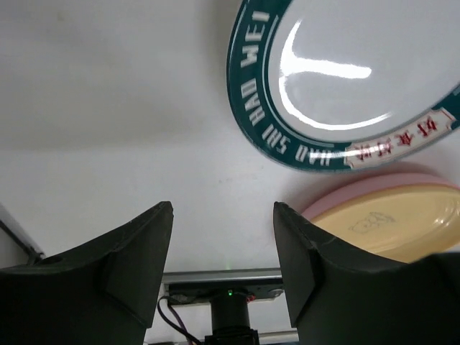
Nearer to the end effector: the yellow-orange plate located at 388,216 or the green-ringed plate located at 345,80? Reply in plain English.
Answer:
Of the yellow-orange plate located at 388,216 and the green-ringed plate located at 345,80, the fingertips are closer to the green-ringed plate.
